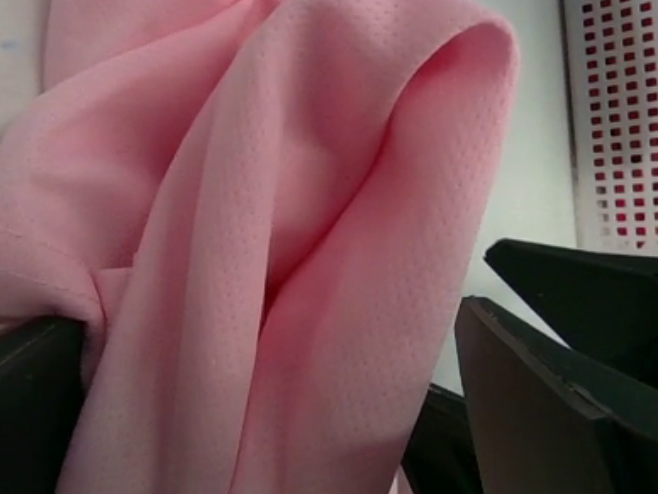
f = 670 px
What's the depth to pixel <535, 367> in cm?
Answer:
9.9
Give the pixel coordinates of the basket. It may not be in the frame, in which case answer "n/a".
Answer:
<633, 70>
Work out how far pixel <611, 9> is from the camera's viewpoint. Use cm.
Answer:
47.2
